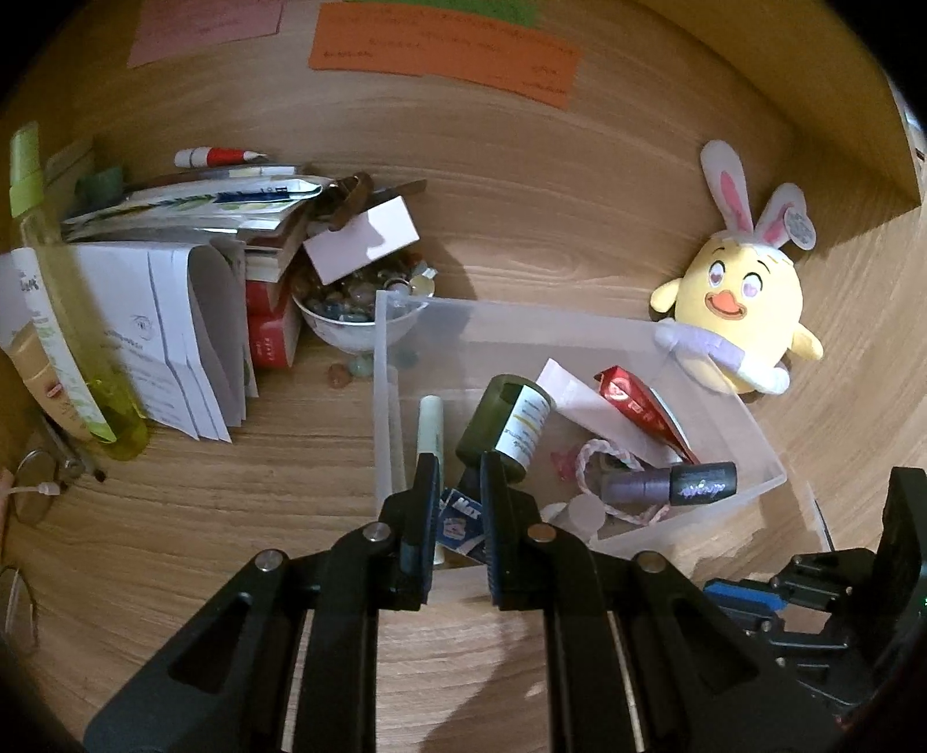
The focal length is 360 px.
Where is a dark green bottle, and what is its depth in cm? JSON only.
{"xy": [513, 409], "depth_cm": 19.0}
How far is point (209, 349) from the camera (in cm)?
15.0
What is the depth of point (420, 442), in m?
0.208
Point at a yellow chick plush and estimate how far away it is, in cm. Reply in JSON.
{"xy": [735, 299], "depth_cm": 27.2}
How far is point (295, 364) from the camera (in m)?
0.254
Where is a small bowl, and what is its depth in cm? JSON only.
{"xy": [352, 338], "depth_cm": 23.2}
